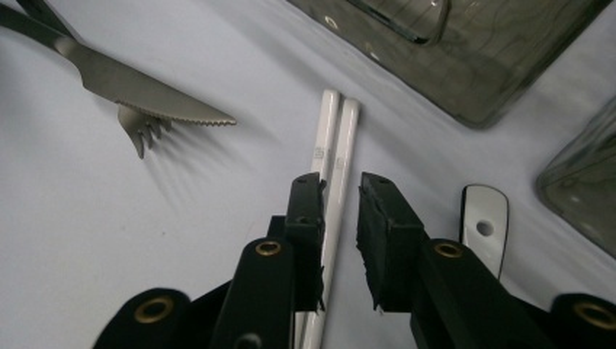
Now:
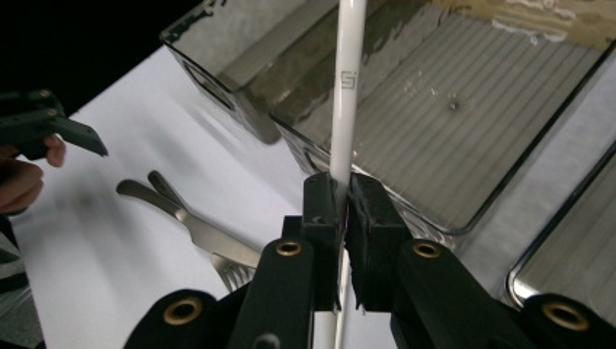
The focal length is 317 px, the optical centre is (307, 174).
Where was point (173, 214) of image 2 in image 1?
[51, 45]
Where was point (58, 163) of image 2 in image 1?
out of view
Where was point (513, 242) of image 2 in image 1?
[592, 90]
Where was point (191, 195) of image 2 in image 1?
[87, 24]
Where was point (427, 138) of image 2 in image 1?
out of view
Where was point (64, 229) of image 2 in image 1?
out of view
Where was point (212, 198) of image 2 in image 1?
[122, 28]
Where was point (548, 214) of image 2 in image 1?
out of view
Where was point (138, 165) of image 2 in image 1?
out of view
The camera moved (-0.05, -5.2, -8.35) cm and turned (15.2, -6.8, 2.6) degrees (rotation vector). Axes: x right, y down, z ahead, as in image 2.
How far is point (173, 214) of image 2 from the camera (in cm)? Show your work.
Match in image 1: (51, 45)
Lens distortion: small
Without the rotation = (51, 45) rotated by (-15.2, 6.8, -2.6) degrees = (118, 151)
Parallax in y = 151 - 214 = -63 px
Pixels from centre = 151 - 174 = -23 px
Depth = (focal length × move down - pixels from centre × move ahead) / parallax = (317 × (-5.2) - (-23) × (-8.35)) / (-63) = (-1648.4 - 192.05) / (-63) = -1840.45 / (-63) = 29.2 cm
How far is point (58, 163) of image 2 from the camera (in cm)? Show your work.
Match in image 1: out of view, so can't triangulate
Depth by eye ≈ 27.1 cm
